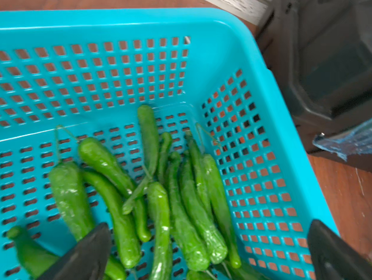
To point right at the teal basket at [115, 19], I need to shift 0.07 metres left and 0.08 metres up.
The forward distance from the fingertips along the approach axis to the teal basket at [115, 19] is 0.09 metres.
